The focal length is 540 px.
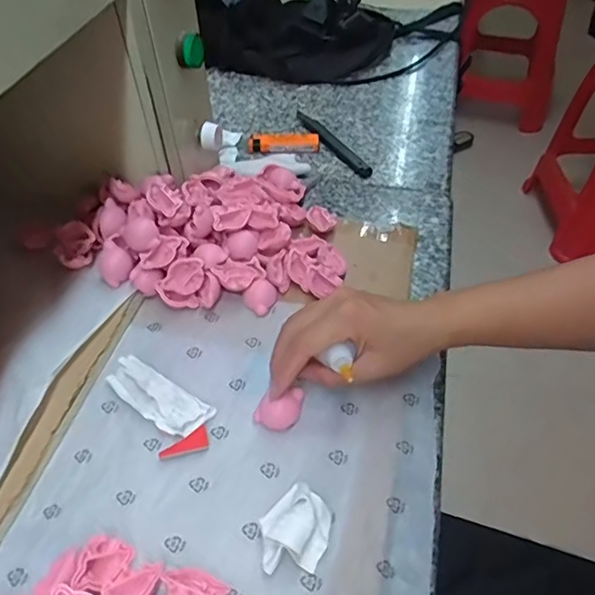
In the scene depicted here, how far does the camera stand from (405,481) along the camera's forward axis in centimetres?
35.5

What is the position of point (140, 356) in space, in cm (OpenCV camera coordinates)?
(-12.1, 4.6, 41.9)

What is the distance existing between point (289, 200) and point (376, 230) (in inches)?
3.51

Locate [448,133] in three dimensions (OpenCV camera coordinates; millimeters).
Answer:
(180, -196, 649)

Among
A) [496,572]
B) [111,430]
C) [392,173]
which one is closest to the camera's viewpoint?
[111,430]

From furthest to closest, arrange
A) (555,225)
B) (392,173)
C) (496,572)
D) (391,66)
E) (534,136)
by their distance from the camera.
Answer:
1. (534,136)
2. (555,225)
3. (391,66)
4. (392,173)
5. (496,572)

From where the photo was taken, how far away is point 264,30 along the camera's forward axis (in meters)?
0.814

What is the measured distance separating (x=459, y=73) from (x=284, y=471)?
24.49 inches

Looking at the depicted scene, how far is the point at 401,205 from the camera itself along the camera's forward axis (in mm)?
554

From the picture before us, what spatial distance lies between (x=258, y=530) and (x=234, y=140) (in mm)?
455

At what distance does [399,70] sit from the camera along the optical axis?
780 mm

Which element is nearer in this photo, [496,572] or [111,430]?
[111,430]

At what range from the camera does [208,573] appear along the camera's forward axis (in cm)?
31.2

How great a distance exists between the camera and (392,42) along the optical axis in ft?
2.672

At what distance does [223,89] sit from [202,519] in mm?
592

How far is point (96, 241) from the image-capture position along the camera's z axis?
465 mm

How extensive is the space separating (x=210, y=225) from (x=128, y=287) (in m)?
0.084

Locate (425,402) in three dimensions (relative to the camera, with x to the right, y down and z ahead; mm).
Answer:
(92, 76, 394)

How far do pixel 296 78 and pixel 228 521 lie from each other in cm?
60.8

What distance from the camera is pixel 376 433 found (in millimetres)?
371

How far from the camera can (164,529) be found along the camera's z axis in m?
0.331

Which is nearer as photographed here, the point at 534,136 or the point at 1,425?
the point at 1,425

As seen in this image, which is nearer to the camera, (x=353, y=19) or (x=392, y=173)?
(x=392, y=173)
